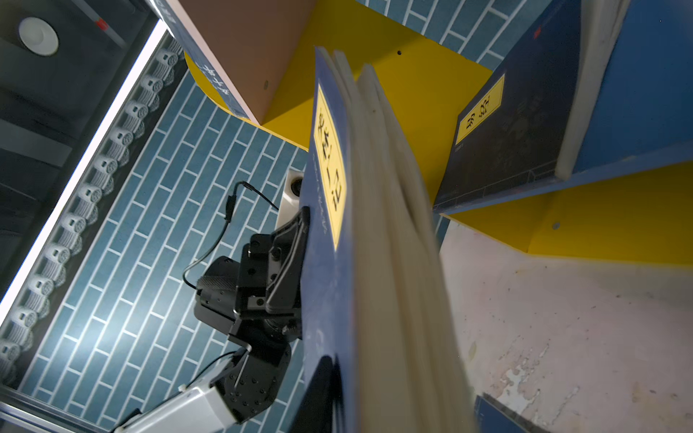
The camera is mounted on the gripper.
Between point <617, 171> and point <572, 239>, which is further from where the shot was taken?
point <572, 239>

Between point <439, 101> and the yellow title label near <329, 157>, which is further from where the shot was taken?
point <439, 101>

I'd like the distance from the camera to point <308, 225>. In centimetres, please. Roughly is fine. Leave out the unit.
16

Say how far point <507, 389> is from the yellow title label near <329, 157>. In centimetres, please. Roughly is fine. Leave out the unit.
34

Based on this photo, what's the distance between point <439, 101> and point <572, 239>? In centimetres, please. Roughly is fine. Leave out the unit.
22

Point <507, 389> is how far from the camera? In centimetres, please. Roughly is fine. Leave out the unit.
29

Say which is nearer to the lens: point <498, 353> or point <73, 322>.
point <498, 353>

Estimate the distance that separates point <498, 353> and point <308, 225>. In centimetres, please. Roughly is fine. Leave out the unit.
32

